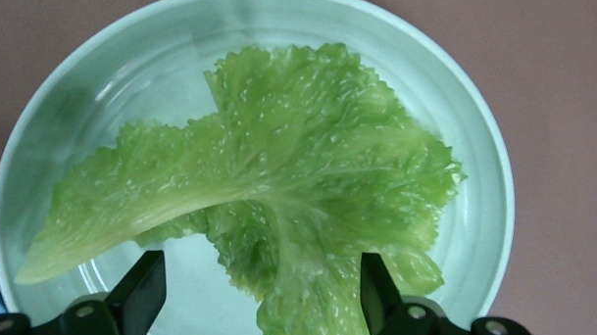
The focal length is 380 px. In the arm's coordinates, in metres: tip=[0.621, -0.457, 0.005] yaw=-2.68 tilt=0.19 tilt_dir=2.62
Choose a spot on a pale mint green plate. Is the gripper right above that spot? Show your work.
Pale mint green plate: pixel (138, 71)
Going straight down, the gripper lands at: (262, 278)
Error right in the picture ≈ -0.042 m
Error up in the picture ≈ 0.091 m
Picture right, in the arm's axes = (cos(yaw), sin(yaw)) = (cos(-2.68), sin(-2.68)) = (-0.895, -0.445)
Picture up, in the arm's axes = (-sin(yaw), cos(yaw)) = (0.445, -0.895)
Move = error right × picture right + error up × picture up = -0.042 × (-0.895, -0.445) + 0.091 × (0.445, -0.895) = (0.078, -0.063) m
Goal = tip + move = (0.621, -0.457) + (0.078, -0.063) = (0.699, -0.520) m
Distance to move = √(0.078² + (-0.063)²) = 0.100 m
Lined up (within 0.02 m)? 0.100 ≥ 0.02, so no
